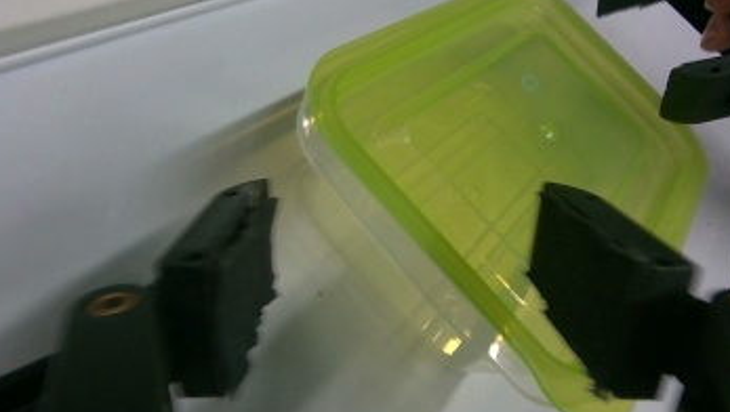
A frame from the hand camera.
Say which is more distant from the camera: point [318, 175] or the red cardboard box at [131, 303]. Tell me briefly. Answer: This photo doesn't show any red cardboard box.
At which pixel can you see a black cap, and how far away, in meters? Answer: I'd need a view that shows the black cap, and this one doesn't.
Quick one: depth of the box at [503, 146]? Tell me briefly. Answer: The box at [503, 146] appears at a camera distance of 0.203 m.
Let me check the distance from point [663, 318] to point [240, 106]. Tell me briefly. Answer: The actual distance between point [663, 318] and point [240, 106] is close to 0.139 m.
